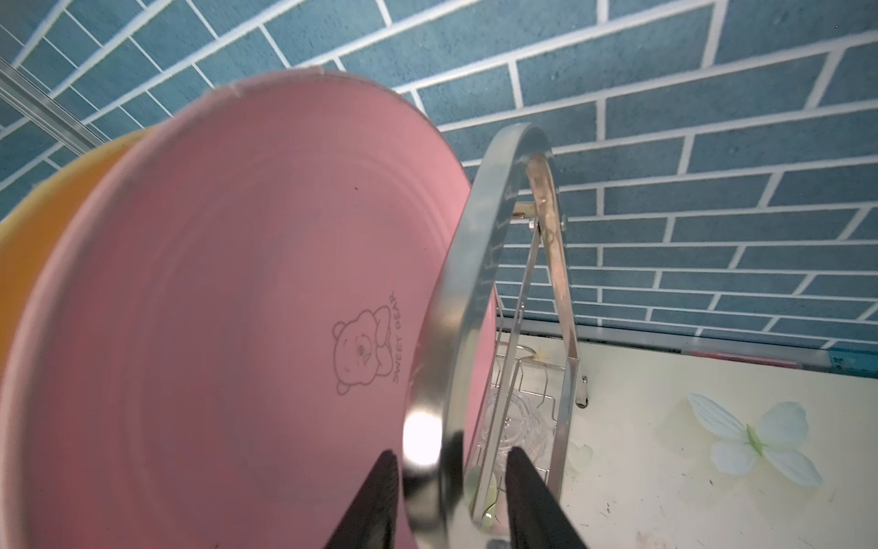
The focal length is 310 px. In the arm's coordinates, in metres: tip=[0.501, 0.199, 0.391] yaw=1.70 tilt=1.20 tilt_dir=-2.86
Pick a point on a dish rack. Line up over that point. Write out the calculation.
Dish rack: at (452, 485)
Where the gripper would land: (443, 464)
Offset right in the picture ≈ 0.009 m
Offset up in the picture ≈ -0.008 m
Picture right, in the arm's axes = (cos(yaw), sin(yaw)) = (cos(1.70), sin(1.70)) = (-0.129, 0.992)
Picture up, in the arm's axes = (-sin(yaw), cos(yaw)) = (-0.992, -0.129)
Move = offset right × picture right + offset up × picture up = 0.009 × (-0.129, 0.992) + (-0.008) × (-0.992, -0.129) = (0.007, 0.010) m
Goal = tip + move = (0.501, 0.199) + (0.007, 0.010) = (0.508, 0.209) m
Length of the move = √(0.007² + 0.010²) = 0.012 m
Lined up before moving (within 0.02 m)? 0.012 < 0.02, so yes
